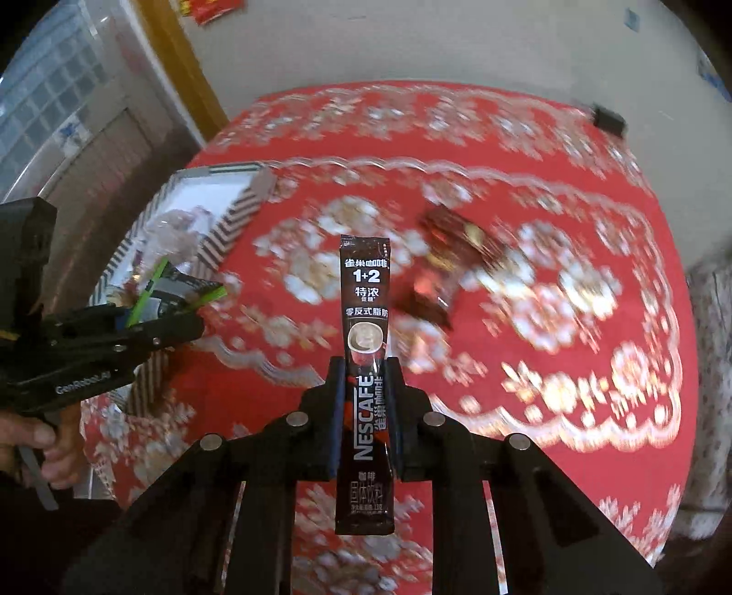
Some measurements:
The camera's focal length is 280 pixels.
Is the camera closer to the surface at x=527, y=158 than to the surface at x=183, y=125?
yes
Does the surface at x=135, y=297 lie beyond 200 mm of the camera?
yes
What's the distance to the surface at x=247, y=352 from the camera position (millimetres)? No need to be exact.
231 mm
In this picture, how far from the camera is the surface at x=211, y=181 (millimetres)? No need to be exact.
365 mm
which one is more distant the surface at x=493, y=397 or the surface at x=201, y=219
the surface at x=201, y=219
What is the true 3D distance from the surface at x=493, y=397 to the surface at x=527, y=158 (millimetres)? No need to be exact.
295 mm
